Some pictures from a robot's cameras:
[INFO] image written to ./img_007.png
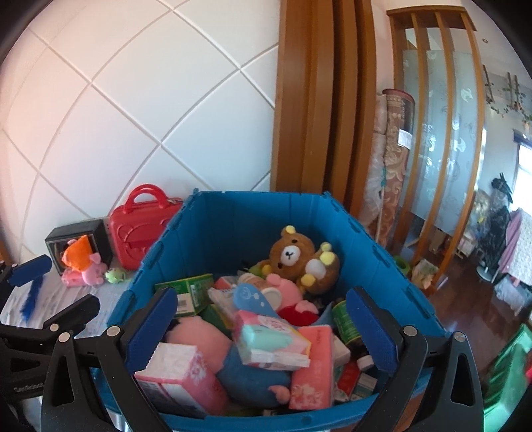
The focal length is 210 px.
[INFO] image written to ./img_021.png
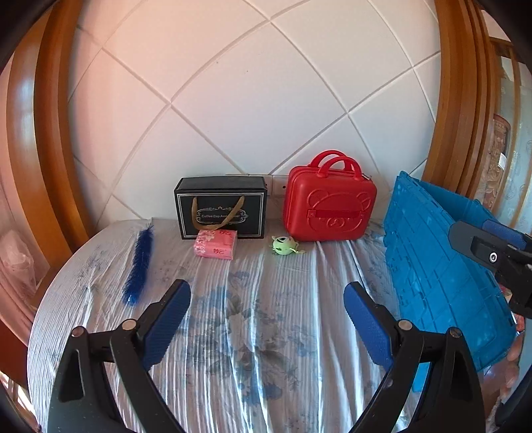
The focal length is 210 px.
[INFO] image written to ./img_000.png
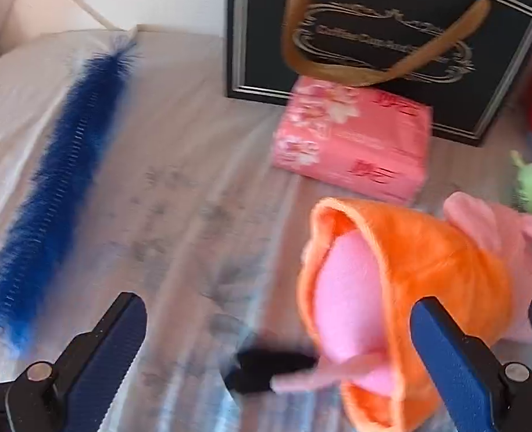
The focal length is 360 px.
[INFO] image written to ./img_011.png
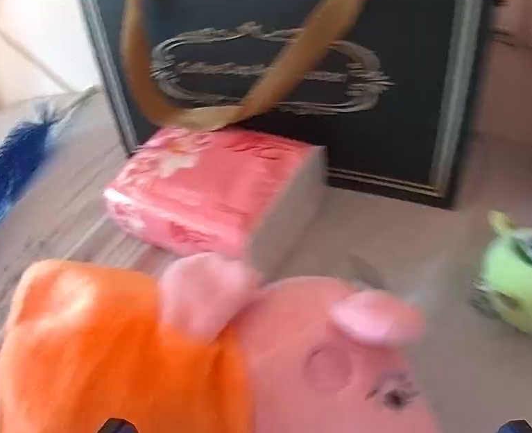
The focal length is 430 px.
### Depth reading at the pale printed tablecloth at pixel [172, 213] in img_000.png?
From the lens, the pale printed tablecloth at pixel [172, 213] in img_000.png is about 0.266m away.

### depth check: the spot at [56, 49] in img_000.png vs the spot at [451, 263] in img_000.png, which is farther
Of the spot at [56, 49] in img_000.png and the spot at [451, 263] in img_000.png, the more distant from the viewpoint is the spot at [56, 49] in img_000.png.

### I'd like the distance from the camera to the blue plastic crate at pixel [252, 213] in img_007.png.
The distance from the camera to the blue plastic crate at pixel [252, 213] in img_007.png comes out to 0.604m.

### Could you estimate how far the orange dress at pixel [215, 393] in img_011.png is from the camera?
The orange dress at pixel [215, 393] in img_011.png lies at roughly 0.126m from the camera.

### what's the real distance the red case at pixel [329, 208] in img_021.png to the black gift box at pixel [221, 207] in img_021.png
The distance of the red case at pixel [329, 208] in img_021.png from the black gift box at pixel [221, 207] in img_021.png is about 0.318m.

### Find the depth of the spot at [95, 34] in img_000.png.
The distance between the lens and the spot at [95, 34] in img_000.png is 0.409m.

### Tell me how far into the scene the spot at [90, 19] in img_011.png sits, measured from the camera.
The spot at [90, 19] in img_011.png appears at a camera distance of 0.270m.

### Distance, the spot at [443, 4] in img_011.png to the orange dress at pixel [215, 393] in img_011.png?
The distance from the spot at [443, 4] in img_011.png to the orange dress at pixel [215, 393] in img_011.png is 0.201m.

